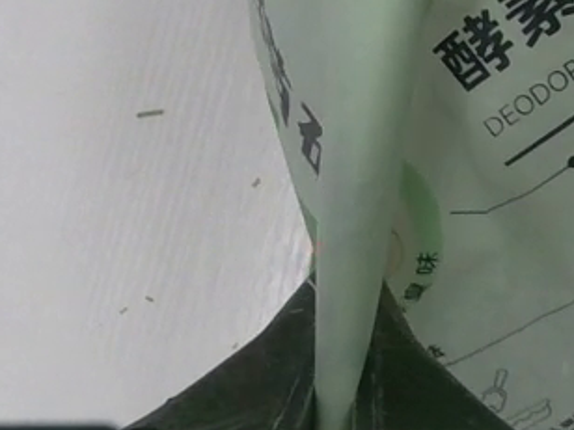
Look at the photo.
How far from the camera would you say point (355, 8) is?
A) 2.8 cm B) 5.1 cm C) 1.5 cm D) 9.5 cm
D
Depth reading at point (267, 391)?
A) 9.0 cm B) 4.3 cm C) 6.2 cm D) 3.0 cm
A
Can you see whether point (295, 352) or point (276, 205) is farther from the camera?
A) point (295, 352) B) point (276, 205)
B
